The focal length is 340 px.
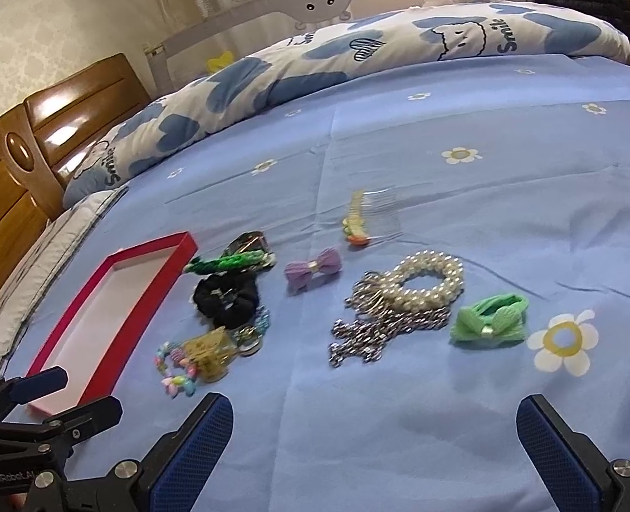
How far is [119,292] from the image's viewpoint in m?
0.469

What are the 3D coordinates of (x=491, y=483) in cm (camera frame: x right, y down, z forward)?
(8.3, 11.1, 12.5)

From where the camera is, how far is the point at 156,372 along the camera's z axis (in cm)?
30.4

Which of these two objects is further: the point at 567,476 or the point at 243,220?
the point at 243,220

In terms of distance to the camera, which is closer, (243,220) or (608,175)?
(608,175)

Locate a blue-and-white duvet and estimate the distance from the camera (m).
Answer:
[367, 53], 0.842 m

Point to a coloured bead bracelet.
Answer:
[175,367]

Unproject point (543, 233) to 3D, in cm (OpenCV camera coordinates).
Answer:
(19.5, -2.5, 25.0)

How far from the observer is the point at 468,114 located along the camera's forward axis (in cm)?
52.1

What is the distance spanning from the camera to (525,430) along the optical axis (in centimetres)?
8.6

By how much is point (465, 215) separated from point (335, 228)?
0.142 meters

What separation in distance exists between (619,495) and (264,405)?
0.222m

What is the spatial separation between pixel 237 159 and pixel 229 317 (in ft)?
1.766

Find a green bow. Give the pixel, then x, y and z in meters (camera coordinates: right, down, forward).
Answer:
[489,321], at (0.109, 0.040, 0.192)

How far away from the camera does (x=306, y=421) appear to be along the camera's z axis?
0.665ft

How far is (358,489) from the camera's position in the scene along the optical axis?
0.495 feet

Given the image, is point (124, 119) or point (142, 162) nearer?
point (142, 162)

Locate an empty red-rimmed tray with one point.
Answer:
(166,260)

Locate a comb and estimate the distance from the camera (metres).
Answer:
[372, 215], 0.372 metres

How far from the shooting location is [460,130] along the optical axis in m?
0.476

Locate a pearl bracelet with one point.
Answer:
[431,278]

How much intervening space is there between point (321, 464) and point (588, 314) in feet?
0.642

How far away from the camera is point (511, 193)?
31.1cm
